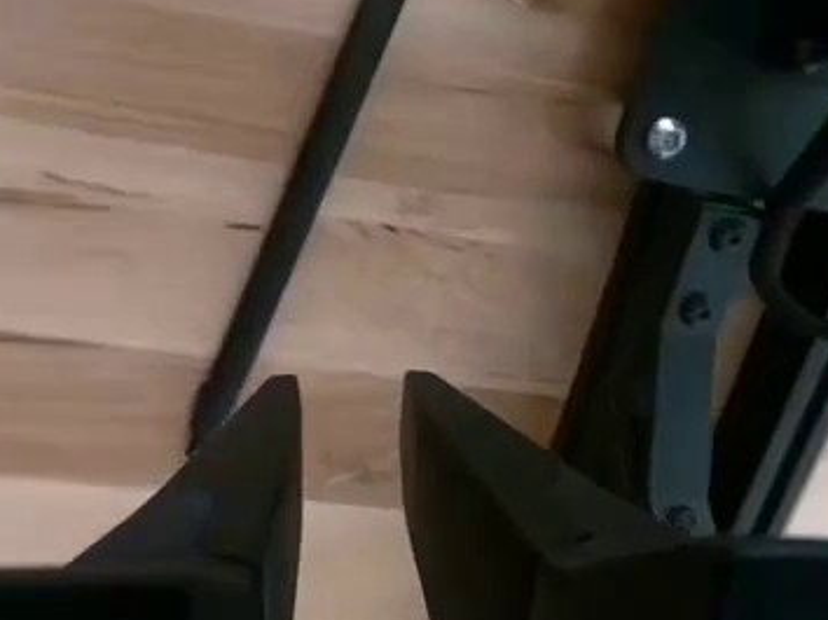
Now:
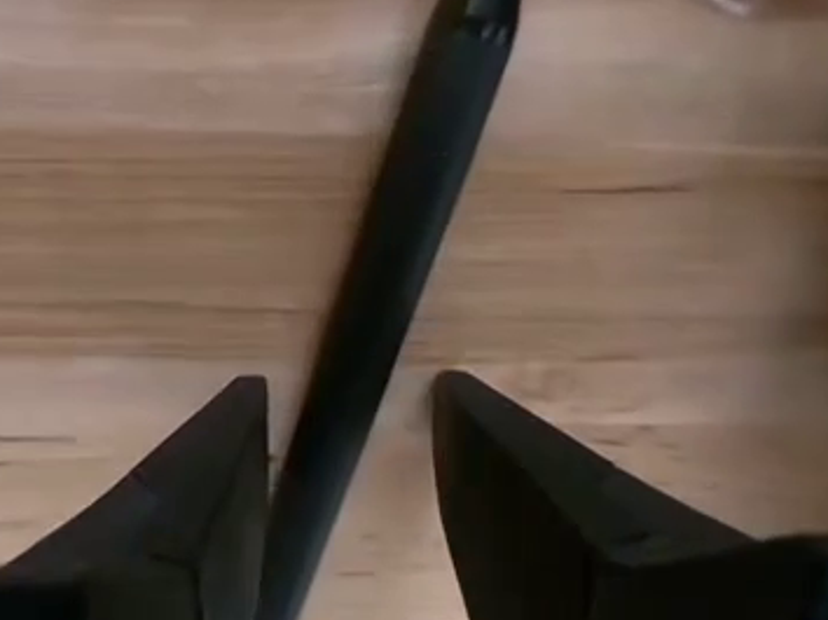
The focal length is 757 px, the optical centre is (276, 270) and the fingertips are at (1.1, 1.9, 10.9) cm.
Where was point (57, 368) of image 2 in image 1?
[151, 149]
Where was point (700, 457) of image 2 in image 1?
[508, 267]
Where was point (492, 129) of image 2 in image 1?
[391, 45]
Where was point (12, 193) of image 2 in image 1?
[153, 43]
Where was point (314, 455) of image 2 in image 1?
[285, 222]
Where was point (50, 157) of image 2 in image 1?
[176, 26]
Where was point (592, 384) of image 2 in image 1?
[447, 209]
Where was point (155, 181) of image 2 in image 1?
[224, 47]
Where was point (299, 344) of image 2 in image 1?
[284, 155]
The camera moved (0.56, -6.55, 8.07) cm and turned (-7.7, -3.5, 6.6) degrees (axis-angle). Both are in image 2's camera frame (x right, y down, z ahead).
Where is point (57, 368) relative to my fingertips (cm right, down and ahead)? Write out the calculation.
Same point in image 1: (151, 149)
Lens distortion: small
Without the rotation = (151, 149) rotated by (7.7, 3.5, -6.6) degrees = (176, 57)
Disparity in y = 57 - 368 = -311 px
Pixels from centre = 57 - 270 = -213 px
Depth = (focal length * move down - pixels from centre * move ahead) / disparity = (757 * (-6.55) - (-213) * 8.07) / (-311) = (-4958.35 - (-1718.91)) / (-311) = -3239.44 / (-311) = 10.4 cm
Right of the camera = (x - centre x) * depth / focal length = (57 - 276) * 10.4 / 757 = -3.0 cm
Down from the camera = (y - centre y) * depth / focal length = (368 - 270) * 10.4 / 757 = 1.3 cm
Offset = (right, down, depth) - fingertips = (-3.0, 1.3, 10.4) - (1.1, 1.9, 10.9) = (-4.1, -0.6, -0.5) cm
Between the fingers? maybe
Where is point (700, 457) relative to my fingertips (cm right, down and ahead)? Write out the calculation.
Same point in image 1: (508, 267)
Lens distortion: small
Without the rotation = (508, 267) rotated by (7.7, 3.5, -6.6) degrees = (555, 133)
Disparity in y = 133 - 457 = -324 px
Pixels from centre = 133 - 270 = -137 px
Depth = (focal length * move down - pixels from centre * move ahead) / disparity = (757 * (-6.55) - (-137) * 8.07) / (-324) = (-4958.35 - (-1105.59)) / (-324) = -3852.76 / (-324) = 11.9 cm
Right of the camera = (x - centre x) * depth / focal length = (700 - 276) * 11.9 / 757 = 6.7 cm
Down from the camera = (y - centre y) * depth / focal length = (457 - 270) * 11.9 / 757 = 2.9 cm
Offset = (right, down, depth) - fingertips = (6.7, 2.9, 11.9) - (1.1, 1.9, 10.9) = (5.6, 1.0, 1.0) cm
Between the fingers? no
